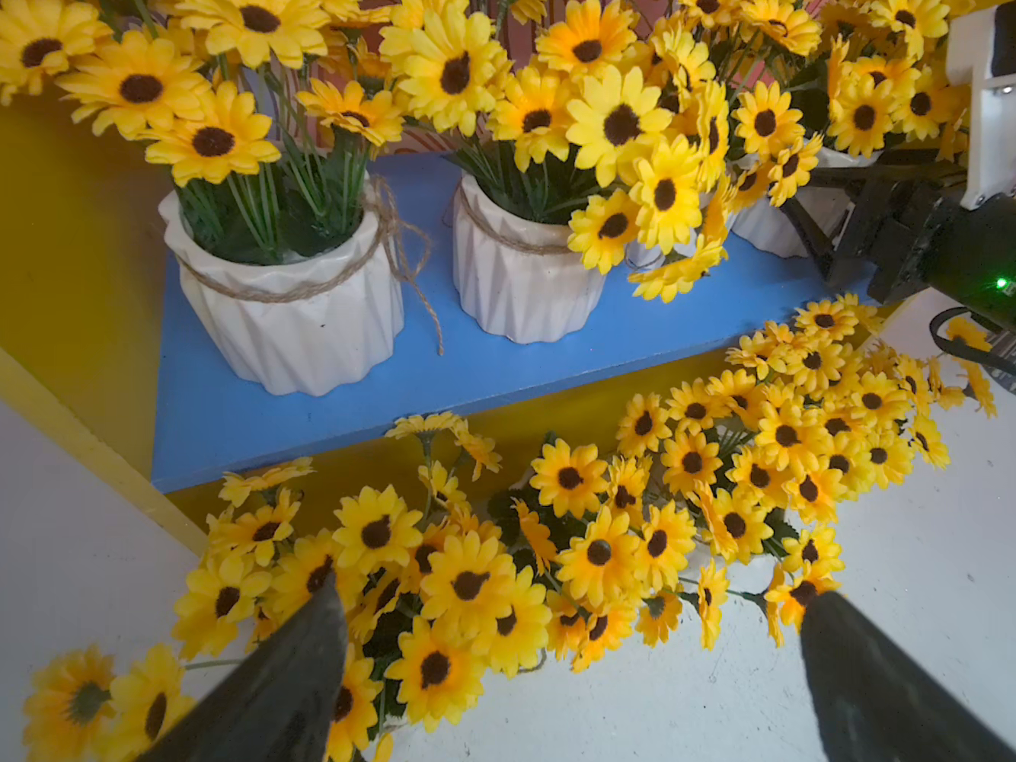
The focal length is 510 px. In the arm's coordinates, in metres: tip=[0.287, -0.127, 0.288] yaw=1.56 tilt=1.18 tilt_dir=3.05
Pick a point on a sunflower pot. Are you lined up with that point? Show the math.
Sunflower pot: at (758, 224)
Spot straight below the gripper: (480, 740)
Gap right in the image ≈ 0.162 m
Gap up in the image ≈ 0.277 m
Image right, in the arm's axes = (cos(yaw), sin(yaw)) = (cos(1.56), sin(1.56)) = (0.011, 1.000)
Image up, in the arm's axes = (-sin(yaw), cos(yaw)) = (-1.000, 0.011)
Move = gap right × image right + gap up × image up = 0.162 × (0.011, 1.000) + 0.277 × (-1.000, 0.011) = (-0.275, 0.165) m
Target = tip + move = (0.287, -0.127) + (-0.275, 0.165) = (0.012, 0.038) m
Length of the move = √((-0.275)² + 0.165²) = 0.321 m
Lined up (within 0.02 m)? 0.321 ≥ 0.02, so no
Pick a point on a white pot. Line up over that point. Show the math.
White pot: at (530, 296)
Spot straight below the gripper: (480, 740)
Gap right in the image ≈ -0.005 m (as if seen from straight overhead; perspective puts the point's pixel right of the landing spot)
Gap up in the image ≈ 0.160 m
Image right, in the arm's axes = (cos(yaw), sin(yaw)) = (cos(1.56), sin(1.56)) = (0.011, 1.000)
Image up, in the arm's axes = (-sin(yaw), cos(yaw)) = (-1.000, 0.011)
Move = gap right × image right + gap up × image up = -0.005 × (0.011, 1.000) + 0.160 × (-1.000, 0.011) = (-0.160, -0.003) m
Target = tip + move = (0.287, -0.127) + (-0.160, -0.003) = (0.127, -0.130) m
Length of the move = √((-0.160)² + (-0.003)²) = 0.160 m
Already lined up (within 0.02 m)? 0.160 ≥ 0.02, so no
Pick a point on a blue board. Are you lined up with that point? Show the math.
Blue board: at (225, 427)
Spot straight below the gripper: (480, 740)
Gap right in the image ≈ -0.138 m
Gap up in the image ≈ 0.098 m
Image right, in the arm's axes = (cos(yaw), sin(yaw)) = (cos(1.56), sin(1.56)) = (0.011, 1.000)
Image up, in the arm's axes = (-sin(yaw), cos(yaw)) = (-1.000, 0.011)
Move = gap right × image right + gap up × image up = -0.138 × (0.011, 1.000) + 0.098 × (-1.000, 0.011) = (-0.100, -0.137) m
Target = tip + move = (0.287, -0.127) + (-0.100, -0.137) = (0.187, -0.264) m
Length of the move = √((-0.100)² + (-0.137)²) = 0.170 m
Lined up (within 0.02 m)? 0.170 ≥ 0.02, so no
